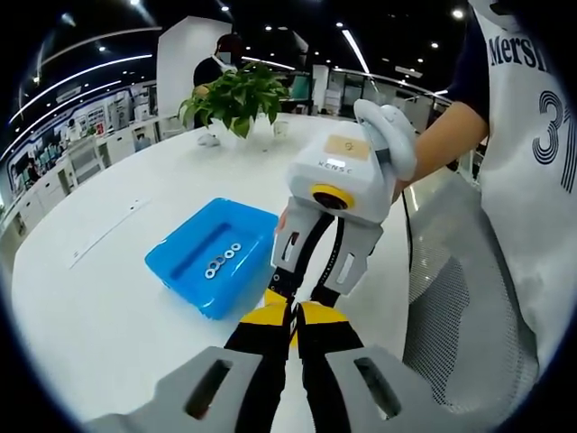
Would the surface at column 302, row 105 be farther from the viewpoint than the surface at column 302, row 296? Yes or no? yes
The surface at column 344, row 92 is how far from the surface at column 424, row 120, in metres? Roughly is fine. approximately 2.8m
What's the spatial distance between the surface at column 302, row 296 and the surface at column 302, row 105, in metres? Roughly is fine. approximately 1.9m
